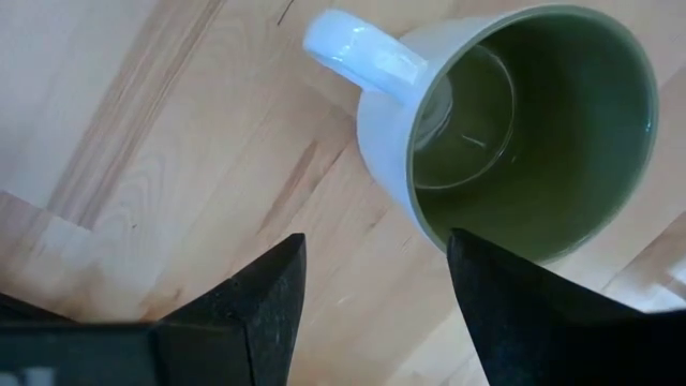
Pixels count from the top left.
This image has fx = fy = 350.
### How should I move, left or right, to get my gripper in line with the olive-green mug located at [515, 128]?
right

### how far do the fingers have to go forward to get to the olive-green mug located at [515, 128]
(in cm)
about 10.4 cm

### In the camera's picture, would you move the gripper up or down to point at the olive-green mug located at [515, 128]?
up

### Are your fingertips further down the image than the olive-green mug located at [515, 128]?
yes

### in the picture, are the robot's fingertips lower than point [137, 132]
yes

